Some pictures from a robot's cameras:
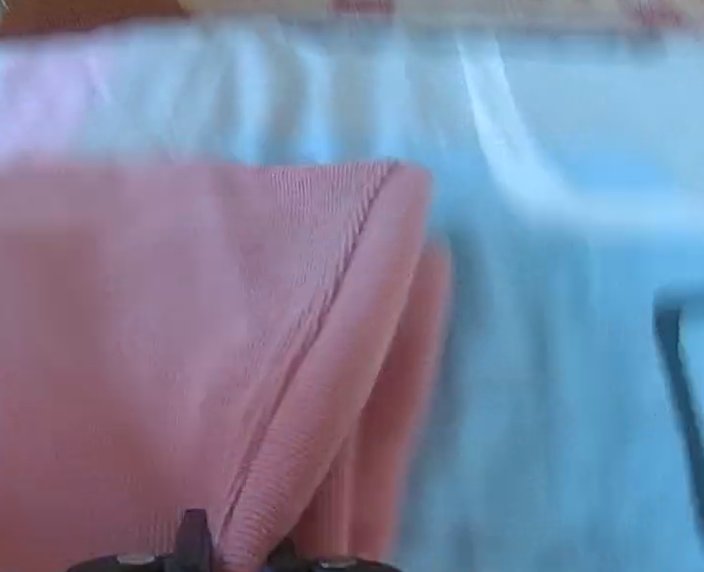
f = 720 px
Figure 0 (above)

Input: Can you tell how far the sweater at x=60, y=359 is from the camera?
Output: ~7.9 in
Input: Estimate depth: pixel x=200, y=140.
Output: ~13.8 in
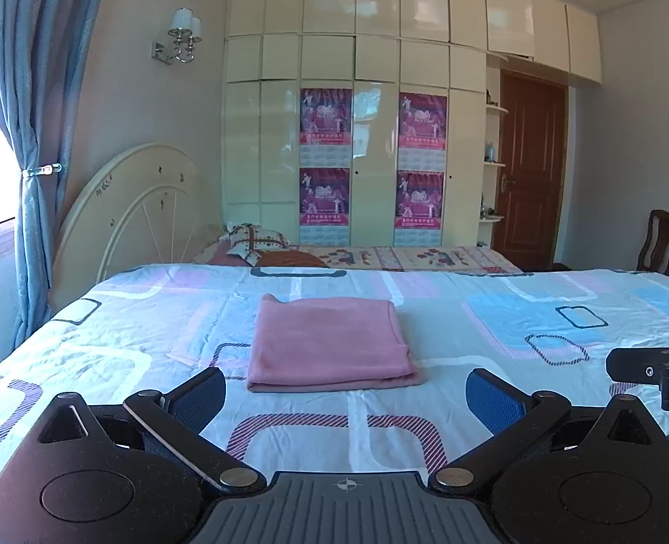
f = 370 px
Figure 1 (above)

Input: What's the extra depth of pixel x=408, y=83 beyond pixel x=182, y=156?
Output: ~30.9 in
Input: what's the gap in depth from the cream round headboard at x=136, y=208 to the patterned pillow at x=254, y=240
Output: ~26.3 in
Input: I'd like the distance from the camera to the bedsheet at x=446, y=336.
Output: ~25.3 in
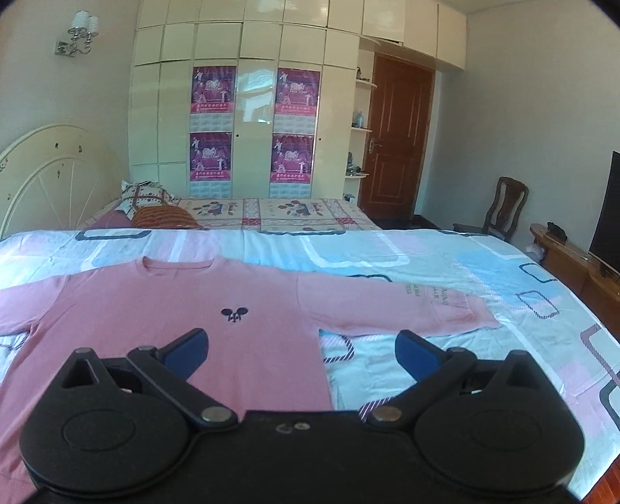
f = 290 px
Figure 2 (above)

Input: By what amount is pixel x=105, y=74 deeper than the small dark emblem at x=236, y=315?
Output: ~37.7 in
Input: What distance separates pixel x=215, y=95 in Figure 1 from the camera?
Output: ~91.1 in
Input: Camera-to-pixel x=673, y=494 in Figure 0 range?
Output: ~7.6 in
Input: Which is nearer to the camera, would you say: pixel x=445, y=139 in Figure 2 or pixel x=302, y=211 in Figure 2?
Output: pixel x=302, y=211 in Figure 2
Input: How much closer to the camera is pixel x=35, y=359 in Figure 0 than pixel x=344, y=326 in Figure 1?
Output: 17.1 in
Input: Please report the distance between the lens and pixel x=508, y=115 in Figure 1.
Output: ~119.5 in
